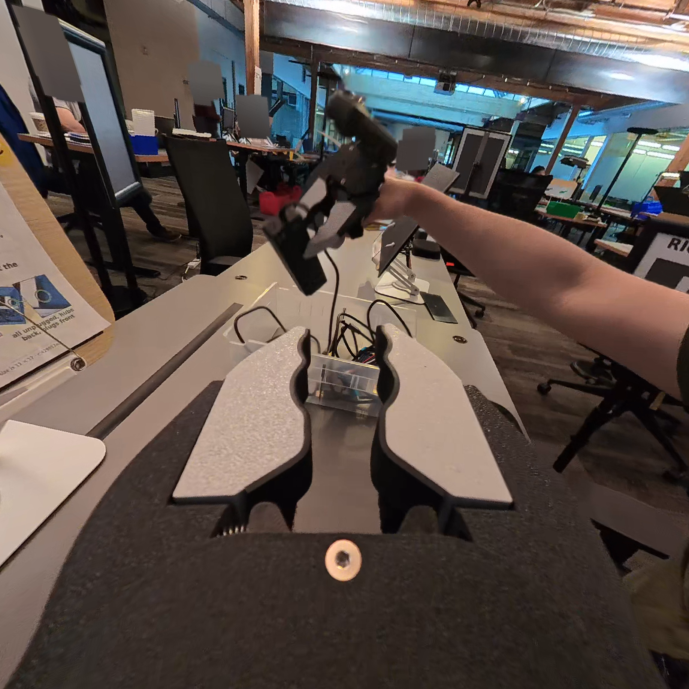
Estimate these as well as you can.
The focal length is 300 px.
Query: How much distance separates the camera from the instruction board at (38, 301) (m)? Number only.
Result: 0.261
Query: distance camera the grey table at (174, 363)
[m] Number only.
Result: 0.502
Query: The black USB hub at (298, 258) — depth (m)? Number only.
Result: 0.410
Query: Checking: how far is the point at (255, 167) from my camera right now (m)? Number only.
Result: 4.739
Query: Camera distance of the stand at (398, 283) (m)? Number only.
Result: 1.027
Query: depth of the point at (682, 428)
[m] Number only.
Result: 1.706
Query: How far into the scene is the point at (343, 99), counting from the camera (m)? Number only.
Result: 0.300
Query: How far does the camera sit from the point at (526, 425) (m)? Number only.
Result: 1.540
